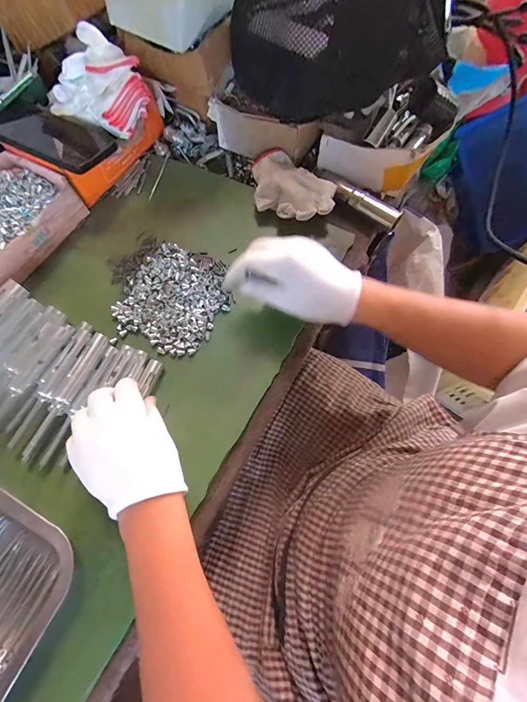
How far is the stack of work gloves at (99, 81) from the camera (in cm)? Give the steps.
Edges: (93, 25), (57, 116)
Physical size ≈ 13.4 cm
Size in pixels = √((93 − 57)² + (116 − 25)²) = 98 px
Focal length ≈ 310 px
Distance = focal length × physical size ÷ size in pixels = 310 × 13.4 ÷ 98 = 42.4 cm
